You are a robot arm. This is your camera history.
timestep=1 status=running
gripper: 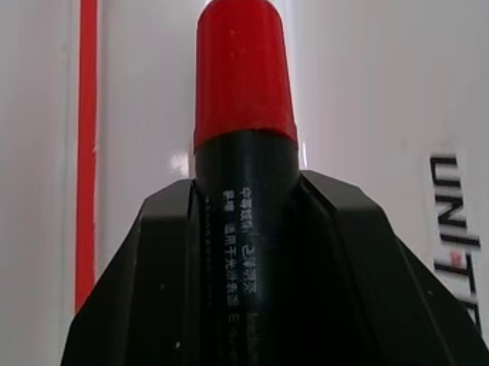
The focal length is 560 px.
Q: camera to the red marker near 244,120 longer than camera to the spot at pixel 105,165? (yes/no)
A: No
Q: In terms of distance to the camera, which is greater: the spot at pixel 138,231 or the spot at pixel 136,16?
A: The spot at pixel 136,16
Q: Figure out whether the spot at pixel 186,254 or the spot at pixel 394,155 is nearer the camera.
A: The spot at pixel 186,254
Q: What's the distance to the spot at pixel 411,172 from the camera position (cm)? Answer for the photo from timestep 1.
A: Approx. 14.8 cm
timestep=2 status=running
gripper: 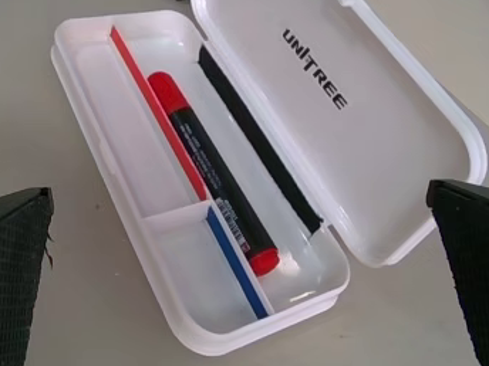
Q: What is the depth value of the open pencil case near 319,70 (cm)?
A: Approx. 26.9 cm
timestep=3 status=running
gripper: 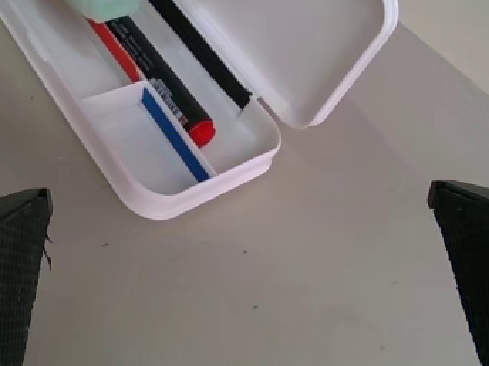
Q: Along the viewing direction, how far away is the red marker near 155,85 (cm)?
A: Approx. 27.1 cm
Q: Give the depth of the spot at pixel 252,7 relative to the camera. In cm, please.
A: Approx. 28.0 cm
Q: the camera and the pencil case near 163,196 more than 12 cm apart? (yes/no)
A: Yes
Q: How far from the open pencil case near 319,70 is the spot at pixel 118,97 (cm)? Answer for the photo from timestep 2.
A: Approx. 11.0 cm
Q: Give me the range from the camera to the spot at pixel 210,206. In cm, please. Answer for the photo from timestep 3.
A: Approx. 26.3 cm
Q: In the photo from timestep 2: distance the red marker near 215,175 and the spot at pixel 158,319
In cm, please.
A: Approx. 7.7 cm
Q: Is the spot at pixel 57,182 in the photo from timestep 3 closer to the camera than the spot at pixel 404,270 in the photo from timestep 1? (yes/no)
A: No
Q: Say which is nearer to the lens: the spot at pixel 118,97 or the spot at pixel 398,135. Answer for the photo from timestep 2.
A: The spot at pixel 398,135
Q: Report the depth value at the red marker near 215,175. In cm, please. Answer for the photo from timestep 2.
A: Approx. 27.9 cm
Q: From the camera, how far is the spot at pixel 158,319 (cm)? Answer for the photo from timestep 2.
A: Approx. 24.1 cm
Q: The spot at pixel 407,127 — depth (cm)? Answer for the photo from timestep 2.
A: Approx. 23.5 cm
